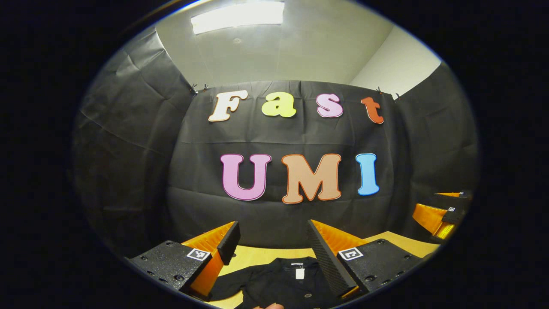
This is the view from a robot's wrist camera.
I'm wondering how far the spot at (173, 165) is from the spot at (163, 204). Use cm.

32.6

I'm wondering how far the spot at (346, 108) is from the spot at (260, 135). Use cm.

61.0

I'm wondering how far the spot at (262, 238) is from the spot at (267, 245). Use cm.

5.9

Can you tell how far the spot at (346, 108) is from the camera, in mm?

767

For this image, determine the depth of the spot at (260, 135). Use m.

0.773

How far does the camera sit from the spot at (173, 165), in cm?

75.3

